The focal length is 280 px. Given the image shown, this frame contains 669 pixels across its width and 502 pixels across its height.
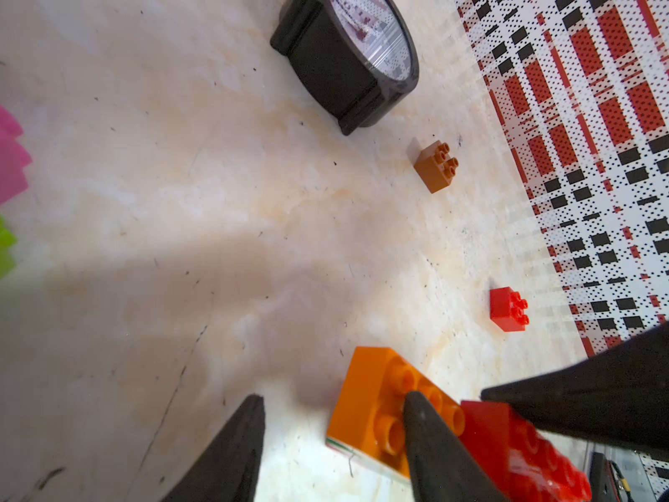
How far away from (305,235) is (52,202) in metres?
0.105

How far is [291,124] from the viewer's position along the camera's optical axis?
0.584 feet

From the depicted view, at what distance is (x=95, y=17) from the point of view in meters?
0.120

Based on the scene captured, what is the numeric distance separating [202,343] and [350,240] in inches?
4.10

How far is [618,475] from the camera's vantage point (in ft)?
1.199

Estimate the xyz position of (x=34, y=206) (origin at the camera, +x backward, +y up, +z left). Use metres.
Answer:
(-0.094, 0.014, 0.101)

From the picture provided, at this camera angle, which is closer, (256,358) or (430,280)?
(256,358)

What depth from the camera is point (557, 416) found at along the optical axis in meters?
0.097

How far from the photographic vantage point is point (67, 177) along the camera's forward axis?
10.1cm

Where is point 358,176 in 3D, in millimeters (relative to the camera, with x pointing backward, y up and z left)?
(-208, 51, -18)

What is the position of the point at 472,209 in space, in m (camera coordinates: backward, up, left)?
(-0.322, 0.044, -0.156)

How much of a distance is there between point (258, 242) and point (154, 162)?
56 millimetres

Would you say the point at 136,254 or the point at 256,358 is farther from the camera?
the point at 256,358

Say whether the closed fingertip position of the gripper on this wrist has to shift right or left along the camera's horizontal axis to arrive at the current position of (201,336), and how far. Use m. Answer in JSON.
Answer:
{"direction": "left", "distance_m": 0.054}

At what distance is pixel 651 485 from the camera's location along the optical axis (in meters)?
0.501

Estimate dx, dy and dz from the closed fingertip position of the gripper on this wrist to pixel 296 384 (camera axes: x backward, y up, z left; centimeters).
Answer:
(-4.3, -1.2, 1.8)

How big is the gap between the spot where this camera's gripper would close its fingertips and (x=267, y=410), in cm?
4.6

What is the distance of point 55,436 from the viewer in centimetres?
8.5

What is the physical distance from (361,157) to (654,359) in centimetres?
18.1

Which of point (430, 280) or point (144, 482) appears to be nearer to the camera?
point (144, 482)

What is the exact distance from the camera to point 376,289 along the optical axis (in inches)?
7.52

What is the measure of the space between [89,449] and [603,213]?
67.0cm

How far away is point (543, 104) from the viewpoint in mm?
504

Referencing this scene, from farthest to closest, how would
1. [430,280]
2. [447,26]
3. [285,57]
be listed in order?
[447,26] > [430,280] > [285,57]

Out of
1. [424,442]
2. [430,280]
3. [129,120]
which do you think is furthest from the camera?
[430,280]

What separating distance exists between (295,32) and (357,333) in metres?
0.179

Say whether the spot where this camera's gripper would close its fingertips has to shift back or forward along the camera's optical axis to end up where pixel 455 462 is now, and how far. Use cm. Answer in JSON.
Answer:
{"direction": "back", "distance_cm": 3.0}
